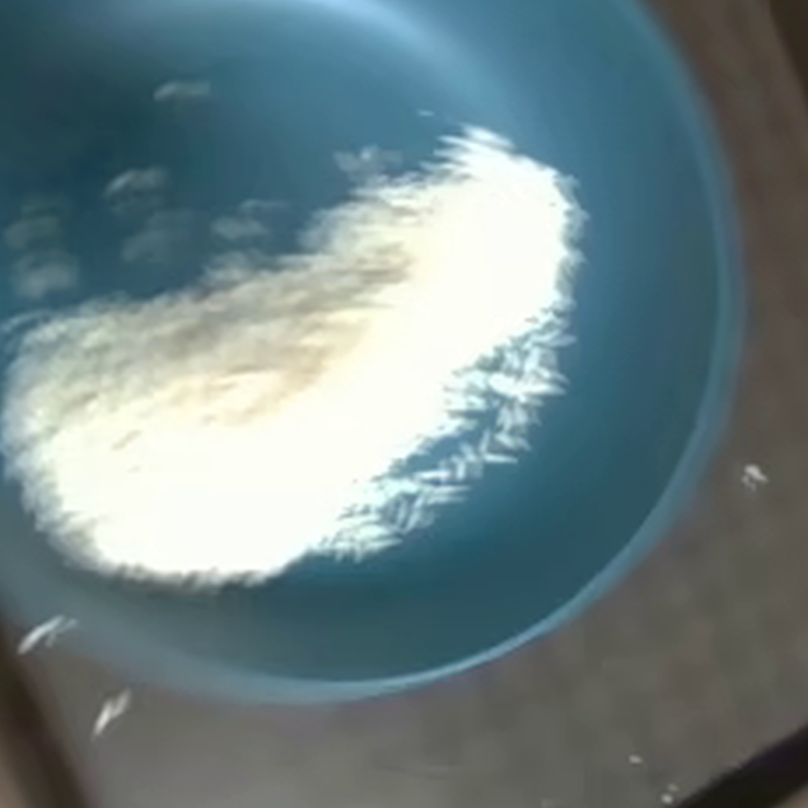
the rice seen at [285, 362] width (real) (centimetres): 8
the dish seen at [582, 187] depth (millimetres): 308
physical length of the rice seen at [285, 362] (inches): 6
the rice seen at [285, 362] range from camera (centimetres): 29
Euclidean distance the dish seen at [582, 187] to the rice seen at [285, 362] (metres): 0.09
